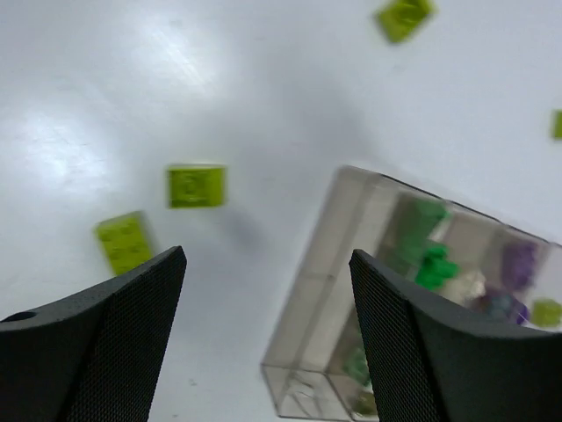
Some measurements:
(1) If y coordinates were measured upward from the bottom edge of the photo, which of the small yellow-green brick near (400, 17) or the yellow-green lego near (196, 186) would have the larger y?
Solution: the small yellow-green brick
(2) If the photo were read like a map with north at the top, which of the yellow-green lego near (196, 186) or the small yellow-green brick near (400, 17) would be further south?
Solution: the yellow-green lego
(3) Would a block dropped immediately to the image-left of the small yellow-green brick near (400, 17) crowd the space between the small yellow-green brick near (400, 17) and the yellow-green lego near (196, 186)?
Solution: yes
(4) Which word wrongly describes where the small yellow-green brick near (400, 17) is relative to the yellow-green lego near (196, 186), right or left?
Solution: left
